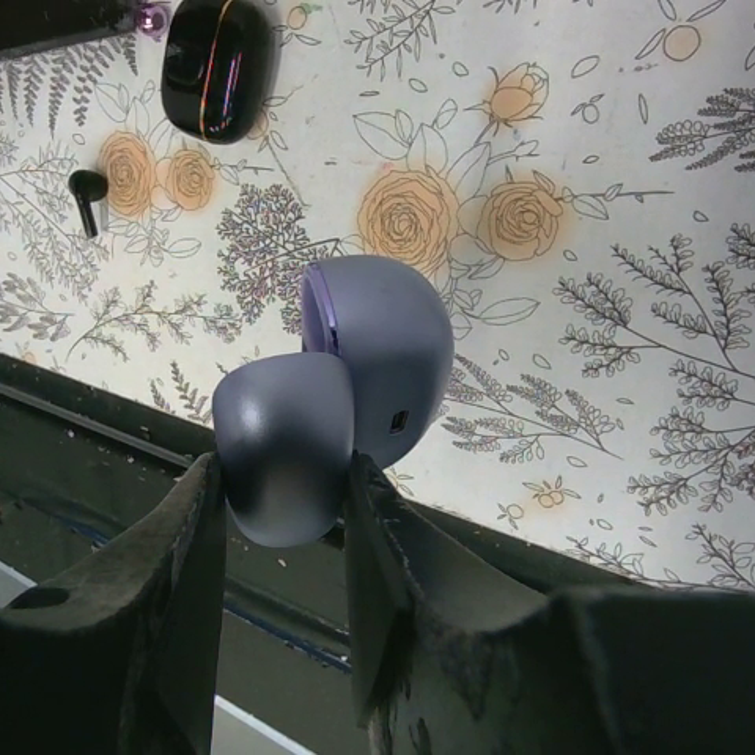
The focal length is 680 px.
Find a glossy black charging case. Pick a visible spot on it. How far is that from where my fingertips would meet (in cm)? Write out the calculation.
Where the fingertips would meet: at (285, 469), depth ~ 14.9 cm
Glossy black charging case: at (220, 38), depth ~ 24.9 cm
Ahead = object depth - fingertip depth = 24.9 - 14.9 = 10.0 cm
Right of the fingertips ~ -2.4 cm
Down from the fingertips ~ -14.6 cm
Straight-line distance = sqrt(ahead**2 + right**2 + down**2) = sqrt(10.0**2 + (-2.4)**2 + (-14.6)**2) = 17.9 cm
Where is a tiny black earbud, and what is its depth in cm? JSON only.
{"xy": [85, 181], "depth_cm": 32.4}
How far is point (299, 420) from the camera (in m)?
0.118
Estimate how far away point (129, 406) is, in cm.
36.2
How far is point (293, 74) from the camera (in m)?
0.261
